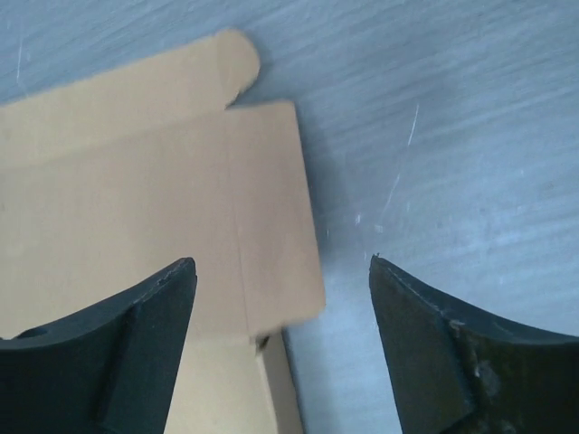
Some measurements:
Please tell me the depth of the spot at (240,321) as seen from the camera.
9.5 inches, roughly.
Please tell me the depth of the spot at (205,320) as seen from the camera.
9.9 inches, roughly.
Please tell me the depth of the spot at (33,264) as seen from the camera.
12.8 inches, roughly.
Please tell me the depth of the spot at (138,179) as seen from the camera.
12.1 inches, roughly.
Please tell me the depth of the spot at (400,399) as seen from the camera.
4.4 inches, roughly.
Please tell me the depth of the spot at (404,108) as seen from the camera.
10.4 inches, roughly.
